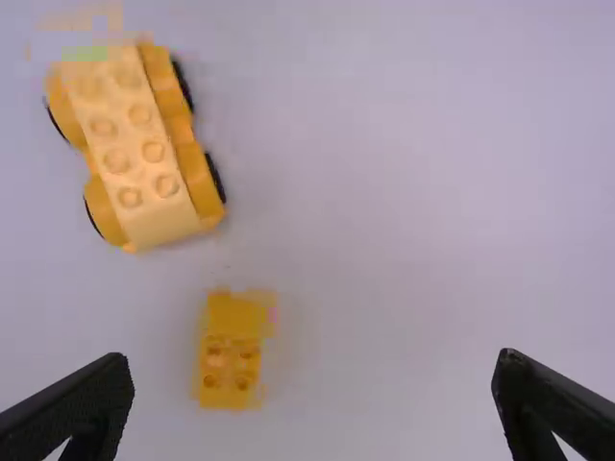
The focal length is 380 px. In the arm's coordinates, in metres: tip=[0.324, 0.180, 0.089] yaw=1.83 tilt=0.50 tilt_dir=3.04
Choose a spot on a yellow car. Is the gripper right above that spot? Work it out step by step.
Yellow car: pixel (120, 105)
Where the gripper would land: (271, 298)
Gap right in the picture ≈ -0.068 m
Gap up in the picture ≈ 0.091 m
Picture right, in the arm's axes = (cos(yaw), sin(yaw)) = (cos(1.83), sin(1.83)) = (-0.256, 0.967)
Picture up, in the arm's axes = (-sin(yaw), cos(yaw)) = (-0.967, -0.256)
Move = gap right · picture right + gap up · picture up = -0.068 · (-0.256, 0.967) + 0.091 · (-0.967, -0.256) = (-0.071, -0.089) m
Target = tip + move = (0.324, 0.180) + (-0.071, -0.089) = (0.253, 0.091) m
Length of the move = √((-0.071)² + (-0.089)²) = 0.114 m
Lined up (within 0.02 m)? 0.114 ≥ 0.02, so no
